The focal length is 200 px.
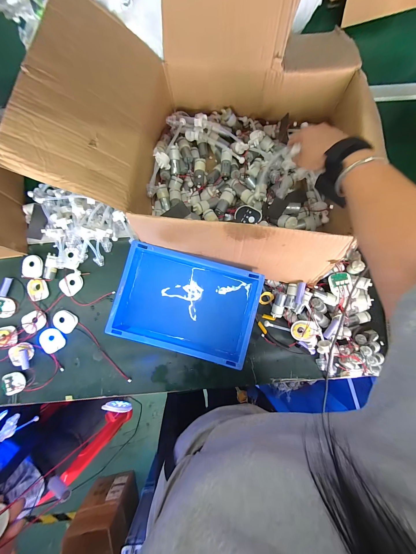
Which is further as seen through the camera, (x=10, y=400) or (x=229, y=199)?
(x=10, y=400)

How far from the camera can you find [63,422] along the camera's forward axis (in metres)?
0.771

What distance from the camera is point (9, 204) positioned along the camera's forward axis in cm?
49.0

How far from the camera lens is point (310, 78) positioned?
0.423 meters

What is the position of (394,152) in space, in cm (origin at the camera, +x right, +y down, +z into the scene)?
(77.0, -51.4, 83.4)

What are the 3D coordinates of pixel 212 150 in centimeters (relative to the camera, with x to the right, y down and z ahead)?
(1.1, -33.9, 54.2)

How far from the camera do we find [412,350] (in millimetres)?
169

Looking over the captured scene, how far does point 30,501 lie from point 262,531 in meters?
0.928

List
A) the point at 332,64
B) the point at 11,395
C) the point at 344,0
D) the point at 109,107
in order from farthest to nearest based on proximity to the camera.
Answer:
the point at 344,0, the point at 11,395, the point at 332,64, the point at 109,107

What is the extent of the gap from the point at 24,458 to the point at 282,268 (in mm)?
984

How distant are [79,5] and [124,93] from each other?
14.2cm

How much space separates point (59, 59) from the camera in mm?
341

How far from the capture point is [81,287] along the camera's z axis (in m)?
0.554

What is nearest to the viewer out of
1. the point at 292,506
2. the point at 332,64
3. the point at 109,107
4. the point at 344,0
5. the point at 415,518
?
the point at 415,518

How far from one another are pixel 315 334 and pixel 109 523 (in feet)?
4.974

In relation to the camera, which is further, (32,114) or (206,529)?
(32,114)

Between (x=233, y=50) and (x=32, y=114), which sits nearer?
(x=32, y=114)

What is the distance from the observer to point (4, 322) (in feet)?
1.765

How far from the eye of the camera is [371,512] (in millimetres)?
120

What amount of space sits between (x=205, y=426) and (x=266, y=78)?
0.754 meters

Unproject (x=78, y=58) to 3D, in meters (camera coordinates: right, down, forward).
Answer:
(-0.229, -0.386, 0.357)

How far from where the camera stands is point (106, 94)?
377mm

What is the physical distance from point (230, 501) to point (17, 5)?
80.4cm
